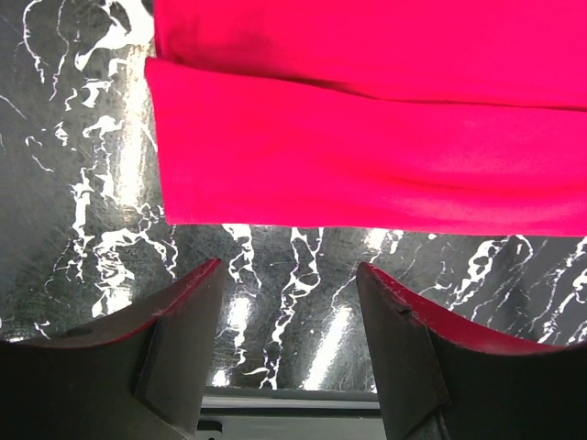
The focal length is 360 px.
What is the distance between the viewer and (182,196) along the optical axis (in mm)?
225

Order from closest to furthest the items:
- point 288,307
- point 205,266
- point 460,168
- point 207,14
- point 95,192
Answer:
point 205,266 < point 207,14 < point 95,192 < point 460,168 < point 288,307

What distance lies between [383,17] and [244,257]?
0.594 feet

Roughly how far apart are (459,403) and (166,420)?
0.067 meters

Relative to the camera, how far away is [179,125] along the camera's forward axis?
204 millimetres

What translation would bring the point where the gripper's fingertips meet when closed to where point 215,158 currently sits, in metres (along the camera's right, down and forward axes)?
(-0.047, -0.059, 0.069)

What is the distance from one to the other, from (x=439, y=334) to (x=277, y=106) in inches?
6.56

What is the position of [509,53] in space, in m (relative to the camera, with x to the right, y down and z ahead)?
(0.137, -0.108, 0.225)

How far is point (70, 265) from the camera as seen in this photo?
0.818 ft

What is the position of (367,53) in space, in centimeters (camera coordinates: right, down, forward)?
(4.3, -10.0, 20.9)

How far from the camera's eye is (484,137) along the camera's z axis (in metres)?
0.249

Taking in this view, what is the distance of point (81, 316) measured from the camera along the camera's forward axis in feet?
0.894

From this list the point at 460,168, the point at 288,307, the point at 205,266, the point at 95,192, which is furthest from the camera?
the point at 288,307

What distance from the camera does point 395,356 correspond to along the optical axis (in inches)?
3.87

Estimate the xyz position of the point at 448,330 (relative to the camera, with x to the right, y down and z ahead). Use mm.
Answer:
(34, 24, 79)

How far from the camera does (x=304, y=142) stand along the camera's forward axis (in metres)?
0.226

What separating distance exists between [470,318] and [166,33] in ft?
1.145

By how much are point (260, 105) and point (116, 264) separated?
154mm

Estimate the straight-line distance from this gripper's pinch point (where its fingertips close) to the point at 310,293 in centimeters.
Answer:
15.6

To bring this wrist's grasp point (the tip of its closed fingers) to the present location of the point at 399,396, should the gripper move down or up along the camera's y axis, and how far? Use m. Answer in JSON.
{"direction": "down", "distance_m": 0.027}

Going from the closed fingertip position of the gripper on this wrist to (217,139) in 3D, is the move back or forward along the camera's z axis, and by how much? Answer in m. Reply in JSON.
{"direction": "forward", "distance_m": 0.064}

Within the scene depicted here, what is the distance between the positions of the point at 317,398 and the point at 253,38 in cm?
34.0

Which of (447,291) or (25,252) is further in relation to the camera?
(447,291)

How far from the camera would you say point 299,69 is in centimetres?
20.6

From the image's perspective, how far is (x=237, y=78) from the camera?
191 millimetres

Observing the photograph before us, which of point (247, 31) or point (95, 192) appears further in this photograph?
point (95, 192)

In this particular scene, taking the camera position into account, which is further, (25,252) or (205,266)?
(25,252)
